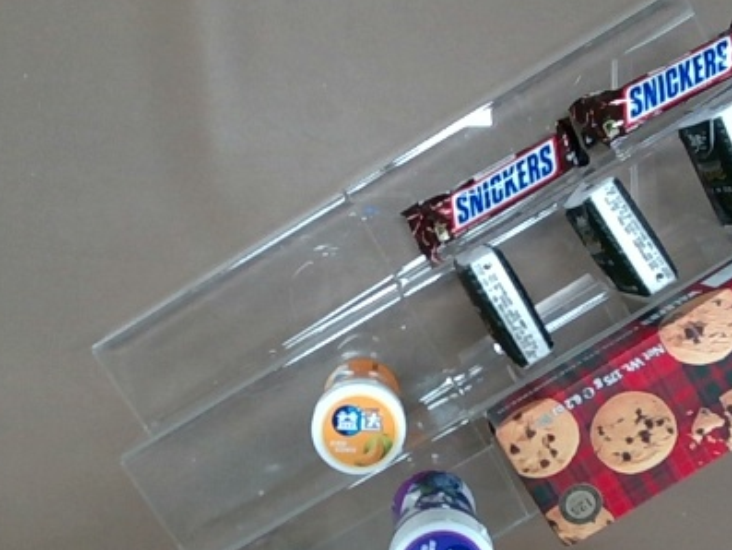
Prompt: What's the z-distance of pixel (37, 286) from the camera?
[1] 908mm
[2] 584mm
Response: 2

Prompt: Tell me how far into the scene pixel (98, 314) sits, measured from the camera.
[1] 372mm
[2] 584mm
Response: 2

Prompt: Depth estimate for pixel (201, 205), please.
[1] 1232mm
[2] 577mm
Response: 2

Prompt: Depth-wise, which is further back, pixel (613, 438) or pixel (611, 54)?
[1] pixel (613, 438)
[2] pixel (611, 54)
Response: 2

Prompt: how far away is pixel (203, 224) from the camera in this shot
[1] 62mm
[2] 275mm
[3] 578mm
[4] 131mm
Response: 3

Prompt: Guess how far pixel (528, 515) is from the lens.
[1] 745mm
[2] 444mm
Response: 2

